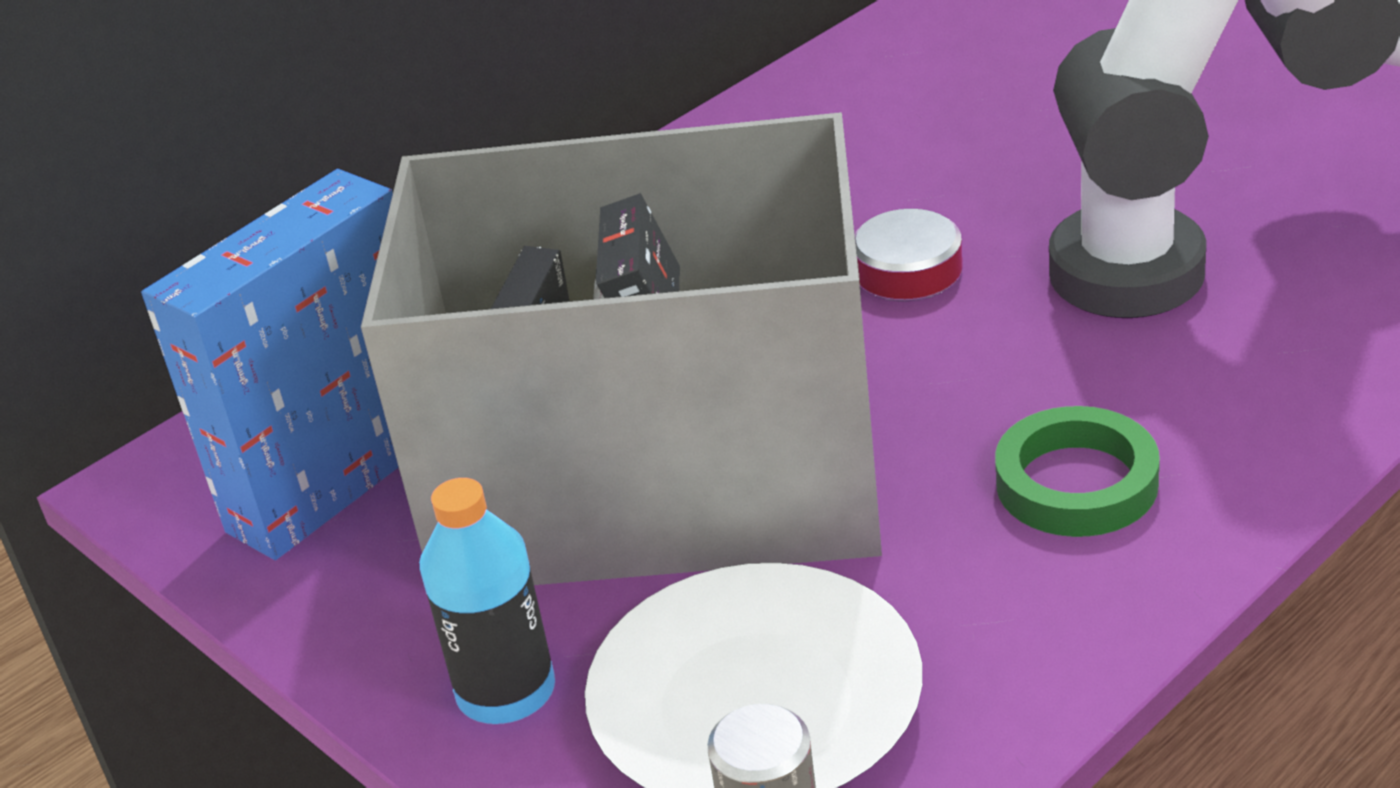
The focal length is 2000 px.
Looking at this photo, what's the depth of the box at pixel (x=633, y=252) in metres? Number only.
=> 1.2
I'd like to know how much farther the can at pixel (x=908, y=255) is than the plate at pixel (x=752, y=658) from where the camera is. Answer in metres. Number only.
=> 0.3
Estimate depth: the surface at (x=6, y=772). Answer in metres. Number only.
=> 2.1
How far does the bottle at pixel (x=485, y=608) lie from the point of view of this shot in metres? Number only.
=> 1.2
